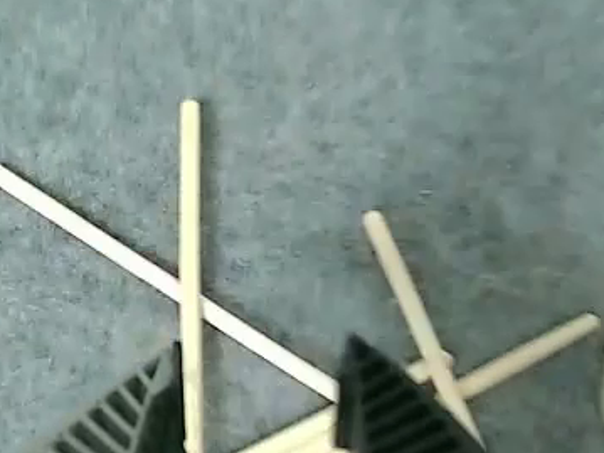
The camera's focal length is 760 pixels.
How far is the spot at 429,283 from me, looking through this camera? Roughly is fine. 235 millimeters
Could you tell me how far apart the spot at 268,76 and the spot at 391,54 really are? Roughly is fine. 40 millimeters
Could you estimate how far the spot at 164,79 is from the camera? Roughly is fine. 237 millimeters
Guess how far the spot at 438,113 is from the lens. Roughly is fine. 244 millimeters
At what distance from the camera does the spot at 268,76 appear? Roughly is fine. 240 millimeters
